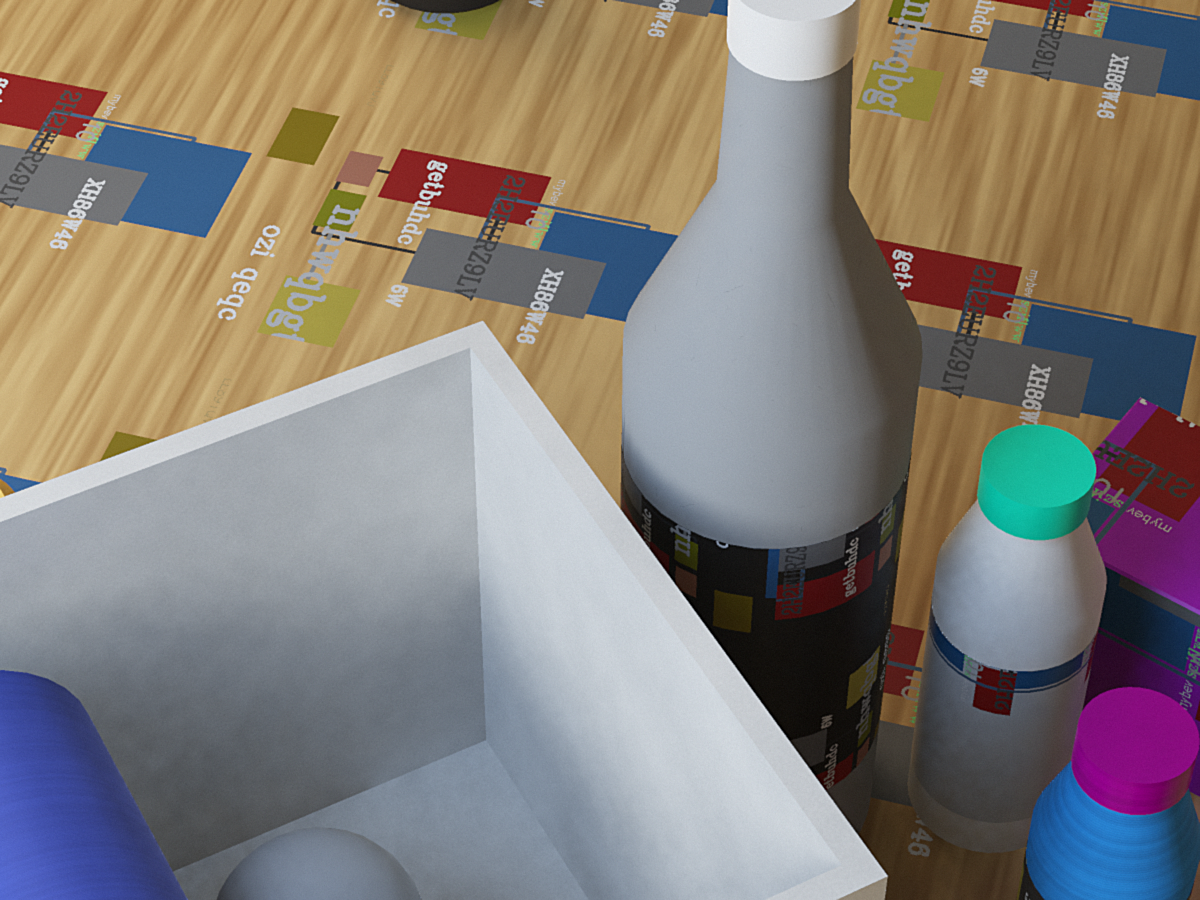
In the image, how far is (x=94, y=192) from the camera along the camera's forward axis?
106.4 cm

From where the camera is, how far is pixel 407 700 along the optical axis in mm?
858

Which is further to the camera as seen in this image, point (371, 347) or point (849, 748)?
point (371, 347)

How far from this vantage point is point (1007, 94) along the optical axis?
110.3 cm

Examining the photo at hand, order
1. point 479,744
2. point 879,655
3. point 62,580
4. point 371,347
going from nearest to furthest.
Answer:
point 62,580 → point 879,655 → point 479,744 → point 371,347

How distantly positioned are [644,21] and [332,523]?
0.399 m

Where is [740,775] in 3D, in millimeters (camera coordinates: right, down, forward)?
(33, 77, 697)

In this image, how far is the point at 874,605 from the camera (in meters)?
0.787

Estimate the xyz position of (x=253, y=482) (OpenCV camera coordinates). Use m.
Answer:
(-0.090, 0.008, 0.763)

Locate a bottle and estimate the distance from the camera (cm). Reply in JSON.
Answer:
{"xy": [1008, 642], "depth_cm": 79.7}

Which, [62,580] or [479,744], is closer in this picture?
[62,580]

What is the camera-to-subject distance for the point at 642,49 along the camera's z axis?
3.675 ft

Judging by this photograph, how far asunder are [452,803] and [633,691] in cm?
14.4

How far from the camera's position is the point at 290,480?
2.524 ft

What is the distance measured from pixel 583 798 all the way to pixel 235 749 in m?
0.100

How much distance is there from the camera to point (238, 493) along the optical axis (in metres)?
0.763

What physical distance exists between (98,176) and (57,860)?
0.433m

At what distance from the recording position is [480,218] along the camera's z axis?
1055 mm
